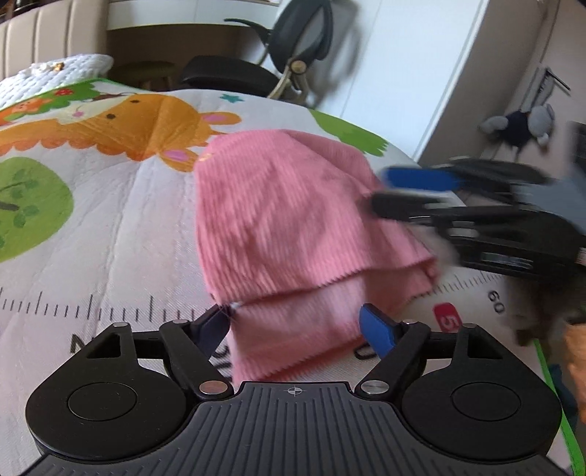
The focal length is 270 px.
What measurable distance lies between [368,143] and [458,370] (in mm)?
443

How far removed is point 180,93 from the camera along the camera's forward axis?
1.262ft

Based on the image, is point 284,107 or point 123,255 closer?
point 123,255

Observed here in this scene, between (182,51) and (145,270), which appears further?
(182,51)

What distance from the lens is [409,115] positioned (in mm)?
730

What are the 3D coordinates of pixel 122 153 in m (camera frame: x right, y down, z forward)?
(-0.196, -0.101, 0.260)

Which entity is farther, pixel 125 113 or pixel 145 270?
pixel 125 113

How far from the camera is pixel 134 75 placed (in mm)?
1145

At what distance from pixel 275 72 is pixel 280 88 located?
1.120 feet

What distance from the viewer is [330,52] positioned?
91.9 centimetres

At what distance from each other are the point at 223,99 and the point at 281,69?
76.1 centimetres

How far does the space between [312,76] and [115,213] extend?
1.130m

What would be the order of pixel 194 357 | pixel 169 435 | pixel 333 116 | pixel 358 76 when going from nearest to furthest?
pixel 169 435
pixel 194 357
pixel 333 116
pixel 358 76

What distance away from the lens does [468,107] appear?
2.199ft

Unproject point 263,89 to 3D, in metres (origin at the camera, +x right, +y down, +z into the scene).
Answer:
(-0.107, -0.555, 0.890)

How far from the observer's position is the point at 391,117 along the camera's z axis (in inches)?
31.20

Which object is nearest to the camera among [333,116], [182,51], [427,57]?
[333,116]

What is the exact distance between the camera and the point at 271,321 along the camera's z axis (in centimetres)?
13.5

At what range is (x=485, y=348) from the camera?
0.071 metres

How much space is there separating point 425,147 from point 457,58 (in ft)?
1.001

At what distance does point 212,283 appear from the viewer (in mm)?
139

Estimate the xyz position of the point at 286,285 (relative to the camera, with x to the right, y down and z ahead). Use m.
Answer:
(-0.003, 0.022, 0.138)

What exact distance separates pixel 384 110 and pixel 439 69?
25.7cm
